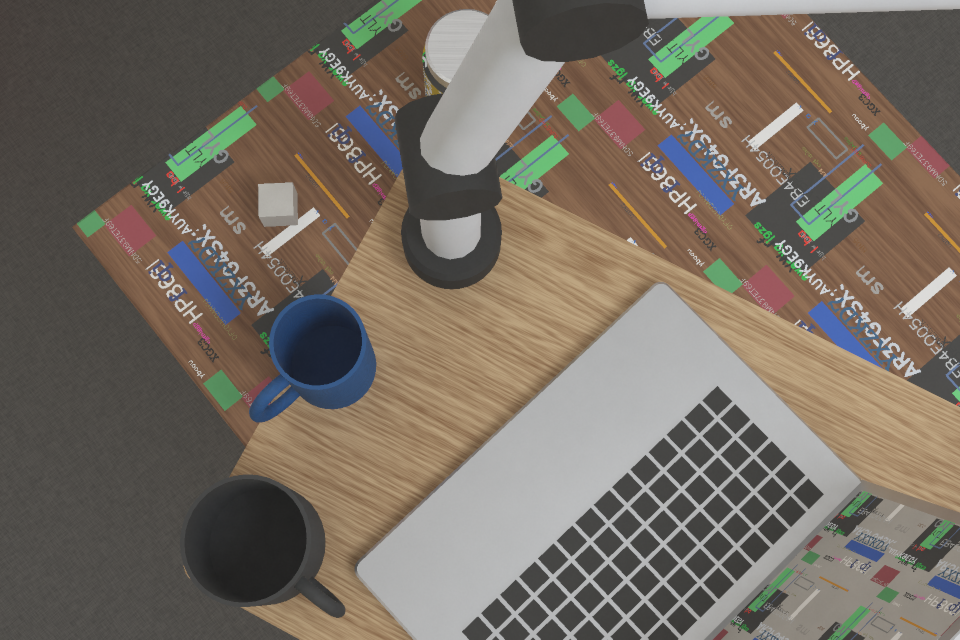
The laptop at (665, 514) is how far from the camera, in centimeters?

92.6 cm.

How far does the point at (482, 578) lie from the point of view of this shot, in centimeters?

It's roughly 91.6 cm from the lens.

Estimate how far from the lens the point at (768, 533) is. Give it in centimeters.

Depth: 92.4 cm.

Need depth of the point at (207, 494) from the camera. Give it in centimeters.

Around 85.4 cm.

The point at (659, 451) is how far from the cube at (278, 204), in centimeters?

Best guess: 34.3 cm.

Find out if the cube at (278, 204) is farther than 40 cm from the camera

Yep.

